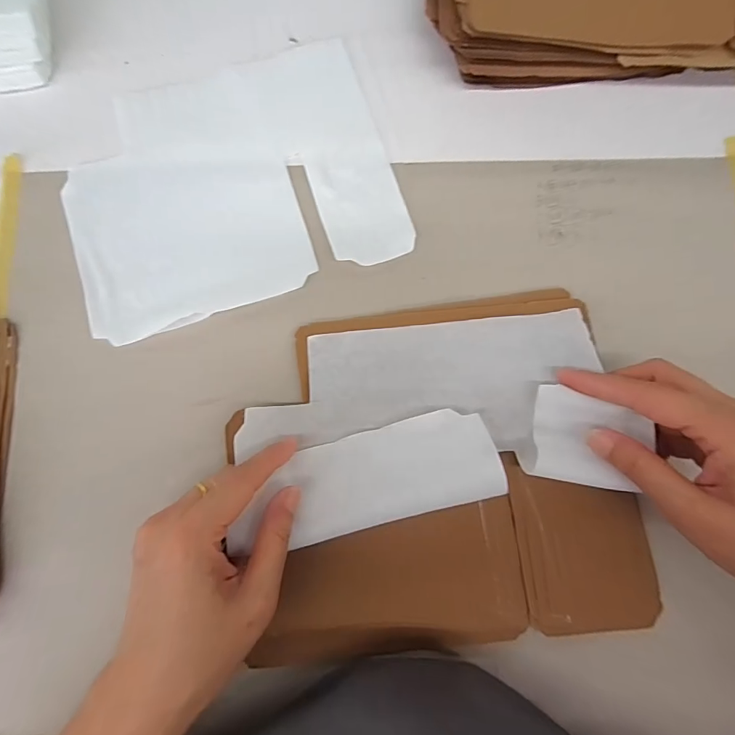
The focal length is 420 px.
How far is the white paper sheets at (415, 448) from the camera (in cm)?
25.9
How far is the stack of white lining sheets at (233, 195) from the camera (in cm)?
31.2
